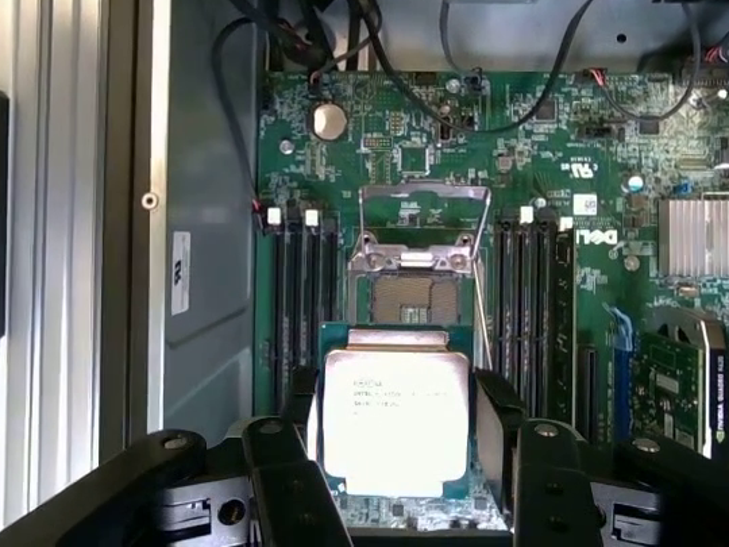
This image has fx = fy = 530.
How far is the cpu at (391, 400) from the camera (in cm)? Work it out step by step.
Physical size ≈ 4.4 cm
Edges: (391, 328), (391, 497)
Apparent size = 497 − 328 = 169 px
Depth = focal length × physical size ÷ apparent size = 530 × 4.4 ÷ 169 = 13.8 cm
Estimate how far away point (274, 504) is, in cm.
7.7
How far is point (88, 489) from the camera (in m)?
0.08
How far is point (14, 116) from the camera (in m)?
0.34
